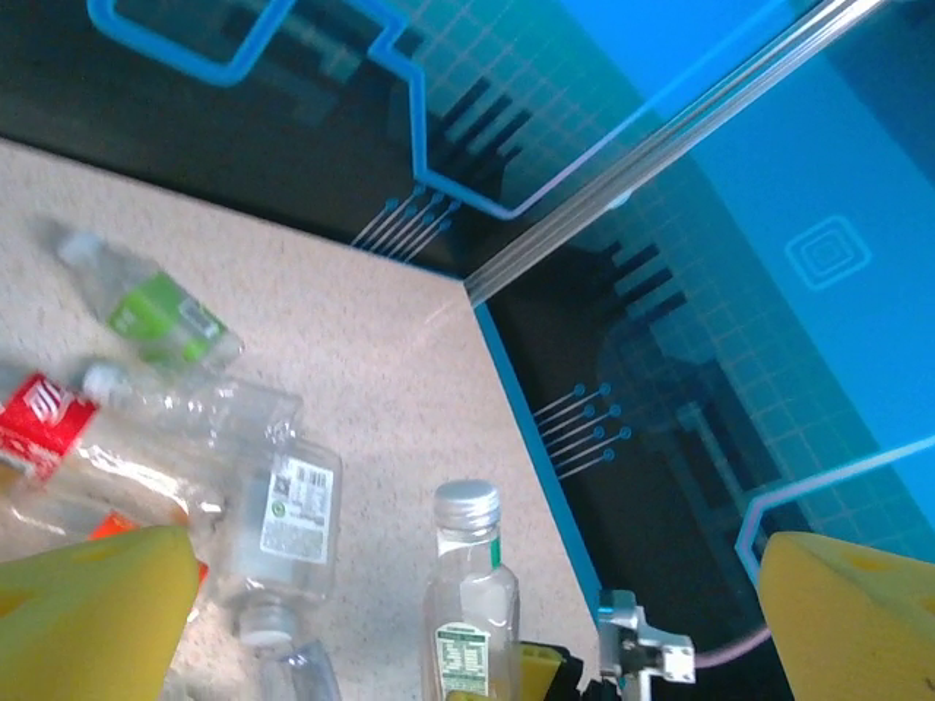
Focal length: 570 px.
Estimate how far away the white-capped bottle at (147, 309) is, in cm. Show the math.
Physical size ≈ 15.6 cm
Opposite edges: (66, 238), (215, 369)
Size in pixels = √((215 − 66)² + (369 − 238)²) = 198 px
Depth = focal length × physical size / size in pixels = 570 × 15.6 / 198 = 44.9 cm
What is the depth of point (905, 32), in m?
0.664
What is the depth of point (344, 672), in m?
0.482
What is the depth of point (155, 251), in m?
0.560
